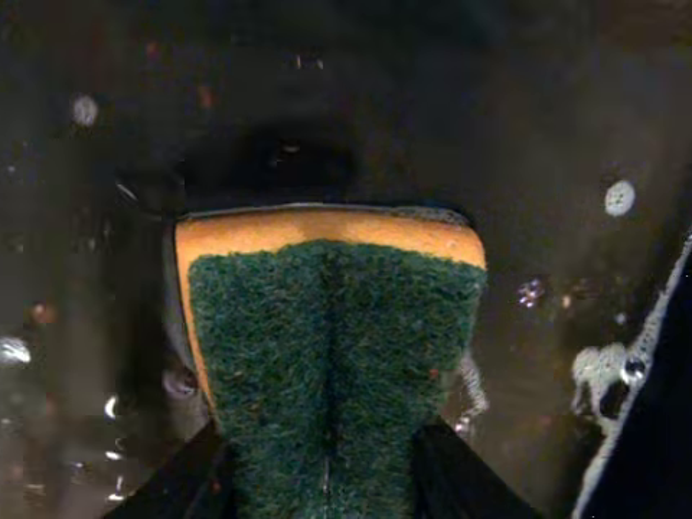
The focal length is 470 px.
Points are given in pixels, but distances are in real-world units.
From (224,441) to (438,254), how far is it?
47mm

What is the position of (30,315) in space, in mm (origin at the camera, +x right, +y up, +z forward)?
(-63, -11, 91)

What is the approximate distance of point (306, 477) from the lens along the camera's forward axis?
8.0 cm

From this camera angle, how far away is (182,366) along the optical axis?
9.7 centimetres

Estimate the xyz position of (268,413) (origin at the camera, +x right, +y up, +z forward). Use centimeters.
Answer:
(-1.3, -2.5, 7.5)

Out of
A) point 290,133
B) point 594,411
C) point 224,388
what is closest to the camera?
point 224,388

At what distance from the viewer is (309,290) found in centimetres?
7.5

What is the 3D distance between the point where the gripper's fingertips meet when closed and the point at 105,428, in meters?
0.046

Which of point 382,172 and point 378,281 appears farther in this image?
point 382,172

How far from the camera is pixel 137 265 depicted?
9.3cm

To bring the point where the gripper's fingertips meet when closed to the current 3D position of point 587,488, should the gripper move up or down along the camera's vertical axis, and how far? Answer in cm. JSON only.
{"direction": "down", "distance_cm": 2.3}

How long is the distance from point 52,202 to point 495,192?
9.2 centimetres

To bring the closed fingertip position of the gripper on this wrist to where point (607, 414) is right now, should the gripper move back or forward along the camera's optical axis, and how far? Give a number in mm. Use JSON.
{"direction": "forward", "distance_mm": 21}

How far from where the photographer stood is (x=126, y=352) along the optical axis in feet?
0.312

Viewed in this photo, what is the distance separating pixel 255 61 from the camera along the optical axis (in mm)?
91

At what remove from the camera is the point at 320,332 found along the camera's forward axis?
7.7 centimetres

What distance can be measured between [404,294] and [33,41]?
0.269 ft

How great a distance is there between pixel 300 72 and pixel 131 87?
3.3 centimetres

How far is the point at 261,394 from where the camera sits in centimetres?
7.5

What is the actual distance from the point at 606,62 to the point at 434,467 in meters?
0.093

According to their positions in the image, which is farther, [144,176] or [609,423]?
[609,423]

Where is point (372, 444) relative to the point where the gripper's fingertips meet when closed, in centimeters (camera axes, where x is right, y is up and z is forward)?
(0.9, 0.2, -1.5)

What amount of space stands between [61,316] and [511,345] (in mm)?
98

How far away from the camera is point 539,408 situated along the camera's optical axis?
11.3 centimetres

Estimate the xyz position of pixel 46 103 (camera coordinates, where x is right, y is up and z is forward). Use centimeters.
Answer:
(-5.7, 3.0, 8.6)

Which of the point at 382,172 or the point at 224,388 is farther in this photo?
the point at 382,172

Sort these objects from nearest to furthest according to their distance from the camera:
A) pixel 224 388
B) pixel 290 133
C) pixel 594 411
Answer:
pixel 224 388, pixel 290 133, pixel 594 411
